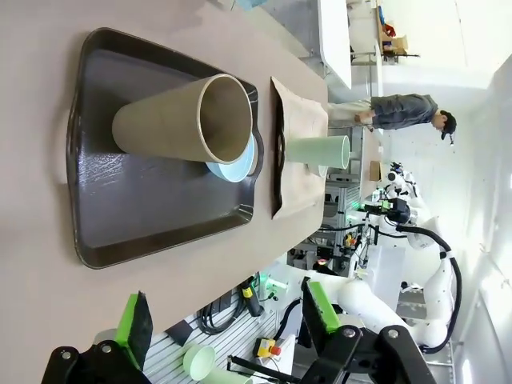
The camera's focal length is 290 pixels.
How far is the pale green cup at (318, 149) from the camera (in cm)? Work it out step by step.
Real size ≈ 7.2 cm
Edge pixels: (318, 138), (318, 165)
Apparent size = 165 − 138 = 27 px
Depth = focal length × real size / apparent size = 290 × 7.2 / 27 = 77.3 cm
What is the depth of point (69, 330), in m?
0.292
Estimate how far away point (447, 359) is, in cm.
274.8
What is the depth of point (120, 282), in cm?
36.6
